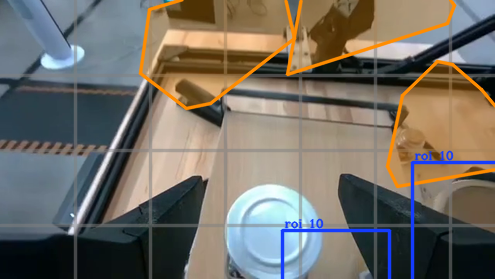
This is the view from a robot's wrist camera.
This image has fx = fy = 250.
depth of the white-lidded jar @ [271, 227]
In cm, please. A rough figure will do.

11

